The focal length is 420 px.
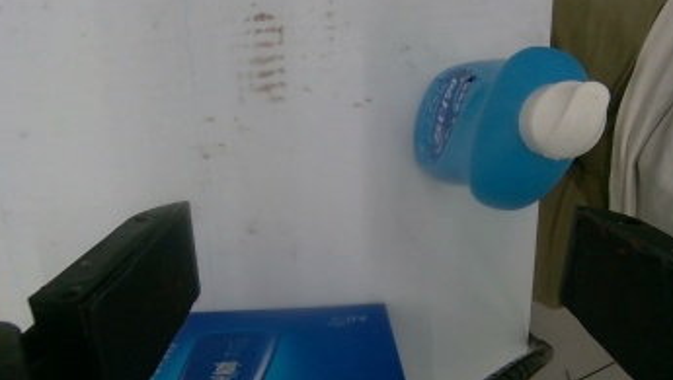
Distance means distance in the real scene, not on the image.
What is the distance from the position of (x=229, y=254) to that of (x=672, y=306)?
35.3 centimetres

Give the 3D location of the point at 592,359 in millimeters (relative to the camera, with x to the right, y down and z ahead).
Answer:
(694, 462, 1140)

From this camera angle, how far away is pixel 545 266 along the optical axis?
0.527 metres

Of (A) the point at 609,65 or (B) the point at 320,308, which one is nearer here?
(B) the point at 320,308

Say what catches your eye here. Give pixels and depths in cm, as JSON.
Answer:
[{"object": "box", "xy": [283, 369], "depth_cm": 30.2}, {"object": "bottle", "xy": [488, 129], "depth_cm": 20.9}]

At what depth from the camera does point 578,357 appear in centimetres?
113.8

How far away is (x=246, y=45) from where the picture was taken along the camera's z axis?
1.157 feet

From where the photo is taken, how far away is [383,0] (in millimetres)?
350

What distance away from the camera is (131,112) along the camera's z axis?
1.177 ft

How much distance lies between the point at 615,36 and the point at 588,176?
164mm

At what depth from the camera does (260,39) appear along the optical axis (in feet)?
1.156

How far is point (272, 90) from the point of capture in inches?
14.17

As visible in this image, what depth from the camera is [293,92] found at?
361 millimetres

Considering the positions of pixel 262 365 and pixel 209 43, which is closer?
pixel 262 365

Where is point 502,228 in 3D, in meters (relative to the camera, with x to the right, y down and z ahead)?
(0.152, 0.036, 0.388)

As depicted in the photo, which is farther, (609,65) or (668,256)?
(609,65)

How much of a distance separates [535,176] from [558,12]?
1.145ft

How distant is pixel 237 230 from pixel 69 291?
0.325 metres
